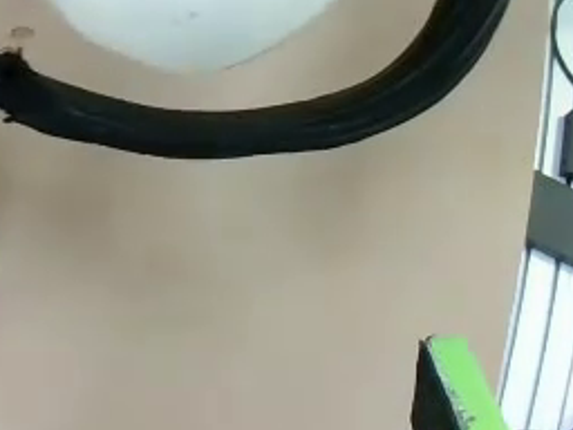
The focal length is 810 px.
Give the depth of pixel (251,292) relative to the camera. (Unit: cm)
49.2
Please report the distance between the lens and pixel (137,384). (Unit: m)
0.469
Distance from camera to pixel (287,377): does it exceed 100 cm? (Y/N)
N
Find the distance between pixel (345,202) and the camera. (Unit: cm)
51.4
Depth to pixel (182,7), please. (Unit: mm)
159
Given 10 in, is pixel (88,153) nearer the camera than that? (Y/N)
N
